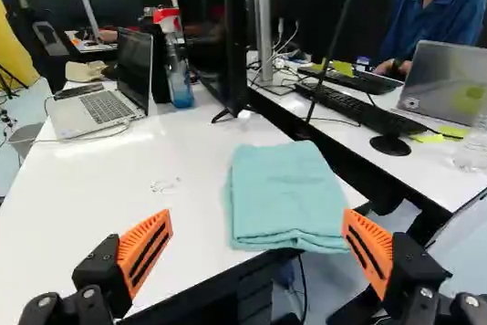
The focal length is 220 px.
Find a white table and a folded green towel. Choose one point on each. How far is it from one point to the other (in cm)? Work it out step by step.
White table: at (91, 213), depth ≈ 36.5 cm
Folded green towel: at (285, 193), depth ≈ 38.6 cm
Difference in the image plane ≈ 33.1 cm
Depth difference = 38.6 - 36.5 = 2.1 cm
Straight-line distance = √(difference in the image plane² + depth difference²) = √(33.1² + 2.1²) = 33.2 cm
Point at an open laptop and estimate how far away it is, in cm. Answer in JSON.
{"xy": [108, 112], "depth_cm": 66.4}
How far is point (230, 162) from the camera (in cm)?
48.2
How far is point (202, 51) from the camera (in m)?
0.67
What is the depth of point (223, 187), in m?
0.42
